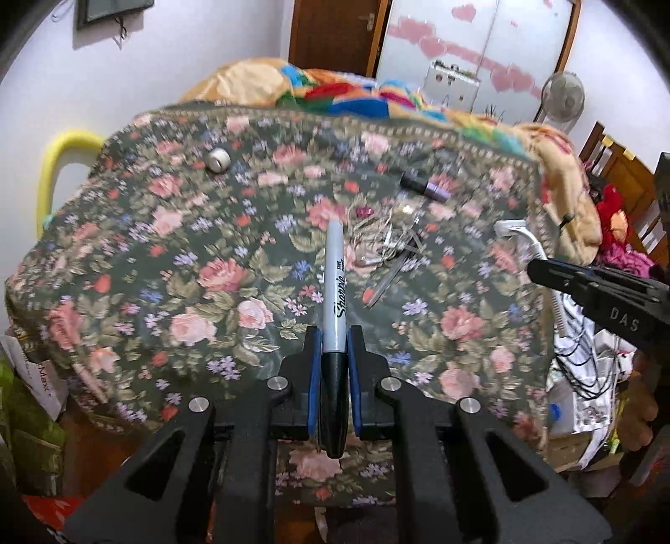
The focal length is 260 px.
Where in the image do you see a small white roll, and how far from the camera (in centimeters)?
(218, 160), 35.7 centimeters

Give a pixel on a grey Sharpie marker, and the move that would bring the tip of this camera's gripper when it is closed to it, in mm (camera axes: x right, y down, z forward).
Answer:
(333, 288), offset (-1, -25, 2)

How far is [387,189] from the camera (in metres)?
0.384

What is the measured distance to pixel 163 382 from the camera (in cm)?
18.5

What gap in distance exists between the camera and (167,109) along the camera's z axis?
1.407 feet

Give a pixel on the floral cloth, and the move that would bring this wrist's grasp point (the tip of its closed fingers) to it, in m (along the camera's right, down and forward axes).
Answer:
(167,250), offset (-0.208, -0.058, 0.138)

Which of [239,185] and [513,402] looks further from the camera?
[239,185]

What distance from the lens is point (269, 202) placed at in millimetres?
338

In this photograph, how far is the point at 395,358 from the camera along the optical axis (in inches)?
8.85

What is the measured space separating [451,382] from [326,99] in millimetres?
615

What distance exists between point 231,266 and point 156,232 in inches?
5.34

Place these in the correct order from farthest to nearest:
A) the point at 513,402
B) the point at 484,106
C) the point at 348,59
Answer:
the point at 348,59, the point at 484,106, the point at 513,402

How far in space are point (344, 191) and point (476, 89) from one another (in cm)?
158.9

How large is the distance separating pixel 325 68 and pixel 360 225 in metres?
2.611

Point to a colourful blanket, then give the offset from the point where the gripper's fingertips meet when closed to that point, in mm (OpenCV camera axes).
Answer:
(335, 90), offset (-1, -491, 408)

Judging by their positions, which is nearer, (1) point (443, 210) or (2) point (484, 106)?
(1) point (443, 210)

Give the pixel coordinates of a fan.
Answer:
(563, 98)

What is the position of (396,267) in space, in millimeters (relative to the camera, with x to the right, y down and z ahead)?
(70, -2, 289)

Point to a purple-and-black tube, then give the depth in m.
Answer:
(423,186), 0.379 m

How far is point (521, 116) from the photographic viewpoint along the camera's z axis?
56.21 inches

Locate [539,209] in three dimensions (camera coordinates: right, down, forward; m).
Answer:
(0.403, -0.119, 0.378)

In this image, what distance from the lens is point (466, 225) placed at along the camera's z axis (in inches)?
14.02

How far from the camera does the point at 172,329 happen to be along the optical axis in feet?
0.684
